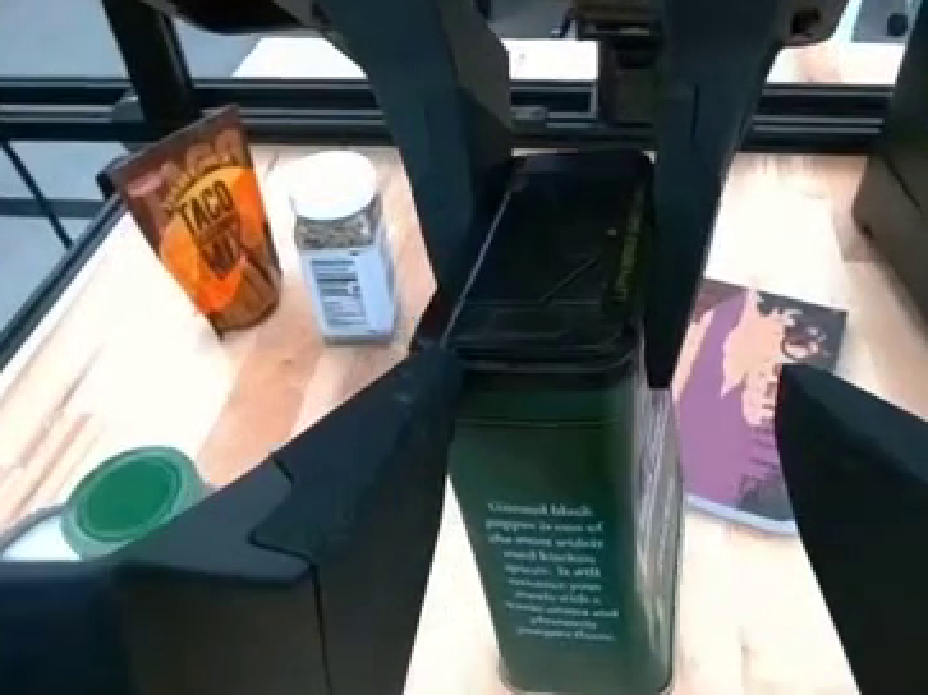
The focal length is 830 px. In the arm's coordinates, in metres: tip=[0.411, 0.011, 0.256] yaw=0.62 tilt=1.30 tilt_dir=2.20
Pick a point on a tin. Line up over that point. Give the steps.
Tin: pixel (568, 458)
Spot straight below the gripper: (621, 394)
Error right in the image: about -0.007 m
Error up in the image: about -0.005 m
Image right, in the arm's axes = (cos(yaw), sin(yaw)) = (cos(0.62), sin(0.62)) = (0.814, 0.581)
Image up, in the arm's axes = (-sin(yaw), cos(yaw)) = (-0.581, 0.814)
Move = error right * image right + error up * image up = -0.007 * (0.814, 0.581) + (-0.005) * (-0.581, 0.814) = (-0.003, -0.008) m
Target = tip + move = (0.411, 0.011) + (-0.003, -0.008) = (0.408, 0.003) m
Distance to move = sqrt((-0.003)^2 + (-0.008)^2) = 0.009 m
Lined up before the move (within 0.02 m)? 0.009 < 0.02, so yes
